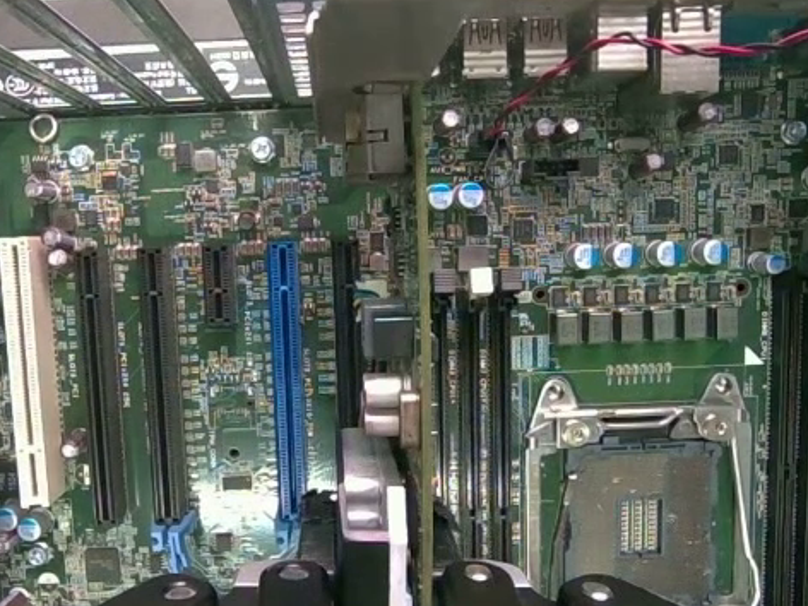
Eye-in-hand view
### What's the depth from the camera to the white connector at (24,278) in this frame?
20.5 centimetres.

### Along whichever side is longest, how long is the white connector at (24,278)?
8.4 centimetres.

